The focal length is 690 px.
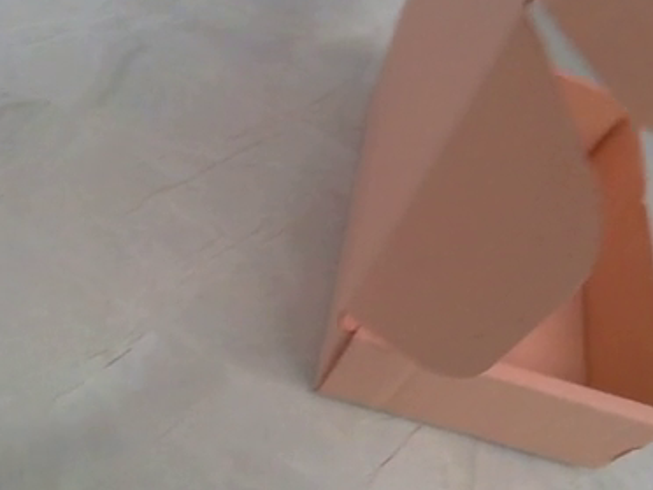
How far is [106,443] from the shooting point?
0.190 metres

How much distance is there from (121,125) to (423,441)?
0.513 feet

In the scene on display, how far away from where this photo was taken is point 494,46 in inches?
4.84

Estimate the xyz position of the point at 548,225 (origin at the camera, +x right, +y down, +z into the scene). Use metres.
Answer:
(0.041, -0.003, 0.129)

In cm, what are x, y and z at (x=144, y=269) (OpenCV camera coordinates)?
(-5.9, 0.8, 22.6)

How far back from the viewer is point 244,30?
1.011ft

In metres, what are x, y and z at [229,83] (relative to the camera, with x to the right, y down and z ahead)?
(-0.040, -0.065, 0.287)

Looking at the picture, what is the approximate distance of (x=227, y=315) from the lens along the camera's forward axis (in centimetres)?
22.5

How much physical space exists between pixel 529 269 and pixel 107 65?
0.198m

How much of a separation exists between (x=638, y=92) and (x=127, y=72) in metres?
0.213

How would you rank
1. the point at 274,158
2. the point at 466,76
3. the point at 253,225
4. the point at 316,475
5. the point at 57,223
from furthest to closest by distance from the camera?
the point at 274,158 → the point at 253,225 → the point at 57,223 → the point at 316,475 → the point at 466,76

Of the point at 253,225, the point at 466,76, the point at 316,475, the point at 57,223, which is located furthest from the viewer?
the point at 253,225

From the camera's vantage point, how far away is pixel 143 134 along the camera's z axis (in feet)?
0.845

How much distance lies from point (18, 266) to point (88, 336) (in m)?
0.032

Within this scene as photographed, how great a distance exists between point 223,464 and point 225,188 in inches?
4.04

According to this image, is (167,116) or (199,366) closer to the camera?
(199,366)

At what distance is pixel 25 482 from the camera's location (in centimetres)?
17.8

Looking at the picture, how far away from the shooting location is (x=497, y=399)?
201 mm

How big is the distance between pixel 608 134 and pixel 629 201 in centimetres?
4.7

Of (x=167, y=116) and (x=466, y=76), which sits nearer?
(x=466, y=76)

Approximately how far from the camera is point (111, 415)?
0.195m

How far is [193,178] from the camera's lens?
0.831 feet

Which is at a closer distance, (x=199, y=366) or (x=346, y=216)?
(x=199, y=366)
